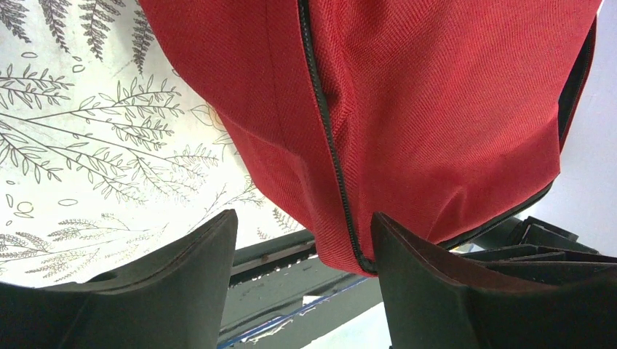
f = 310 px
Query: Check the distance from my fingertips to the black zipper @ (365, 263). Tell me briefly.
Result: Around 0.041 meters to the black zipper @ (365, 263).
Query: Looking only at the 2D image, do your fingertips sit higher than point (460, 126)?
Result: No.
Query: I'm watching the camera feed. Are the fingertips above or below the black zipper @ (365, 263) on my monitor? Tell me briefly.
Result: In the 2D image, the fingertips are above the black zipper @ (365, 263).
